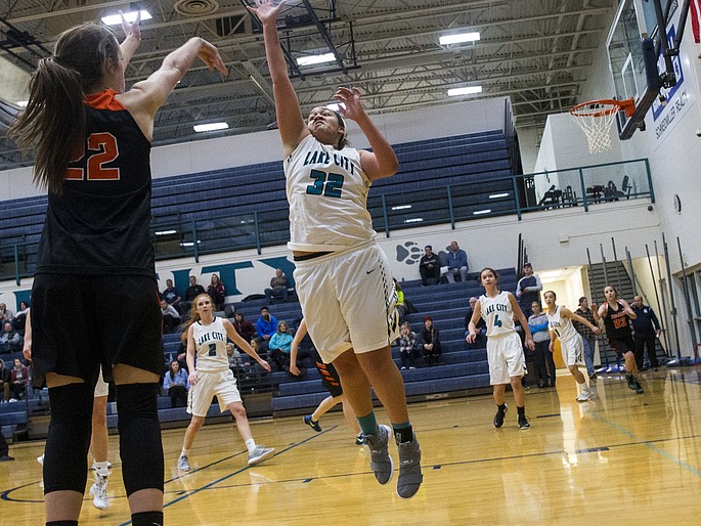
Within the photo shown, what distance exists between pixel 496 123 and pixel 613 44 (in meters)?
4.87

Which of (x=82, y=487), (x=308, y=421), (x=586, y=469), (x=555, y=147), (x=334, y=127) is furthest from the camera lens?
(x=555, y=147)

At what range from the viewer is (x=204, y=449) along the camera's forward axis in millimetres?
10661

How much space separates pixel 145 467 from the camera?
2343mm

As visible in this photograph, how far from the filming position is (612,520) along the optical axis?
3.77 meters

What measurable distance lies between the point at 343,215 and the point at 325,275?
286mm

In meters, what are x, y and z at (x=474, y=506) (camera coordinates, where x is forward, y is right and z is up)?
(4.58, 0.67, -1.32)

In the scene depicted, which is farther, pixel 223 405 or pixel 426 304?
pixel 426 304

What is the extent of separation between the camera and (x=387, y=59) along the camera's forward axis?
2400 cm

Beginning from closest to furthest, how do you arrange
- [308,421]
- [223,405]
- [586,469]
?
[586,469]
[223,405]
[308,421]

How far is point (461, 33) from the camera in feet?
70.2

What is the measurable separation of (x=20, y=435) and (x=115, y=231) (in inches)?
586

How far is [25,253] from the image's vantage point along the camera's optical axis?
20769 mm

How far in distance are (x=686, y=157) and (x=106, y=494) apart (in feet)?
44.1

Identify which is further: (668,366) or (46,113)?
(668,366)

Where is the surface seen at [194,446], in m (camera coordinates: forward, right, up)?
(11.38, -2.13, -2.50)

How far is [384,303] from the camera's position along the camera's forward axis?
3732 mm

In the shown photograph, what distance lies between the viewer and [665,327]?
18.2 metres

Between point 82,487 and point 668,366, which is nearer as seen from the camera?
point 82,487

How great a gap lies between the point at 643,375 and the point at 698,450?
10.8 metres

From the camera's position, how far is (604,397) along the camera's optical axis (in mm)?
11763

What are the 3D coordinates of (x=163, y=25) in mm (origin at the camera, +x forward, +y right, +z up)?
(18697, -4286, 5446)

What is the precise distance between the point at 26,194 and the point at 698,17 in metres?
18.6
